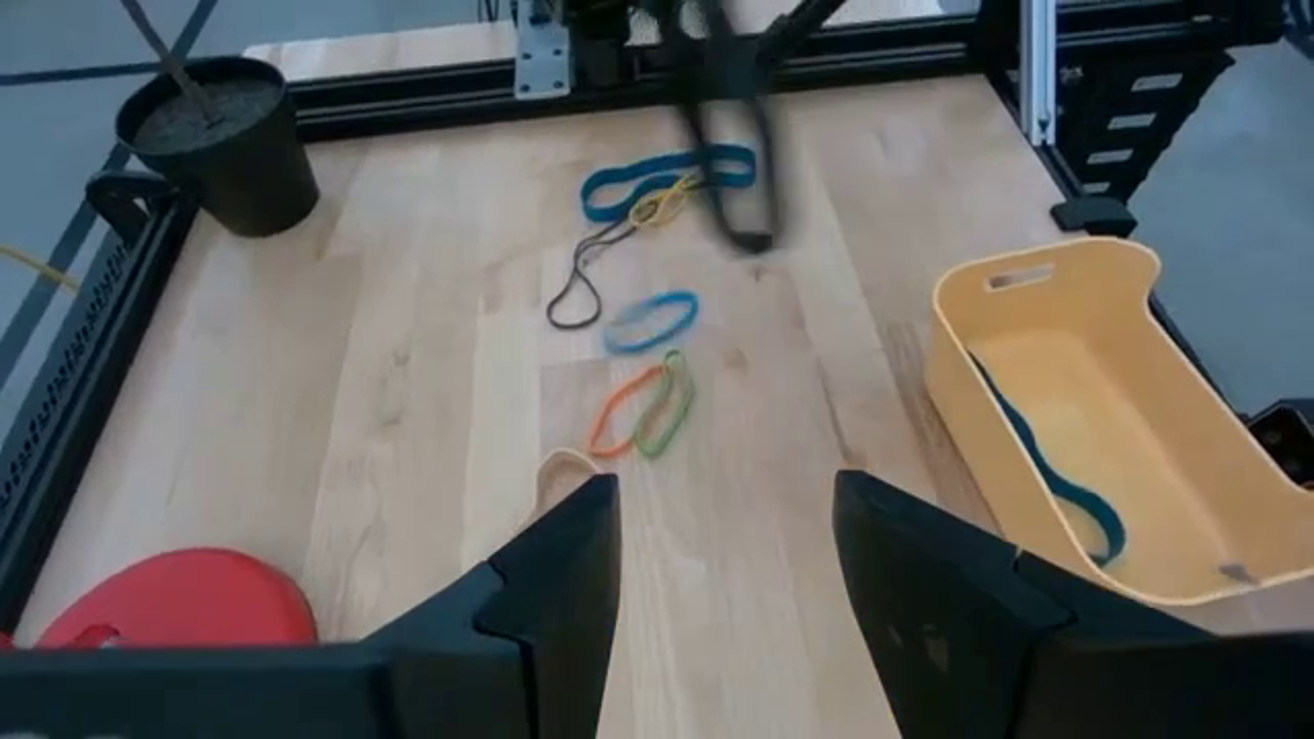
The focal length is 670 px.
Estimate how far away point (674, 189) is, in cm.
54.3
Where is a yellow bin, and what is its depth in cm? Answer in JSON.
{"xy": [1041, 308], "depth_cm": 42.8}
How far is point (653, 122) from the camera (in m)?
0.607
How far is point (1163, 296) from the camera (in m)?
1.492
